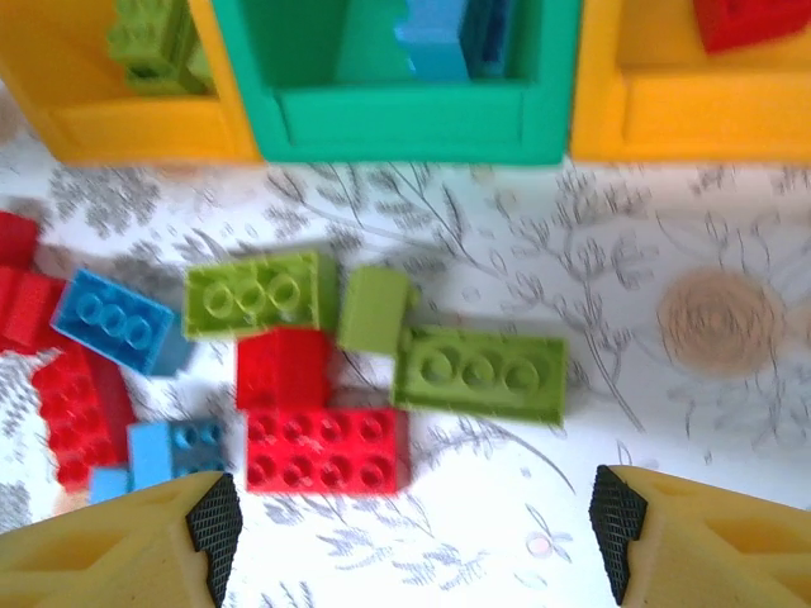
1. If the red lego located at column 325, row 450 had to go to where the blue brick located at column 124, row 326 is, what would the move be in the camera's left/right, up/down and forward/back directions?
left by 9.7 cm / up by 4.6 cm / forward by 3.5 cm
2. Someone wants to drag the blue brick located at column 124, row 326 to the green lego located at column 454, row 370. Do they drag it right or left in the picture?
right
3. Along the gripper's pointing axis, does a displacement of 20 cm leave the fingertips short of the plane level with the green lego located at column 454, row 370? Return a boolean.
false
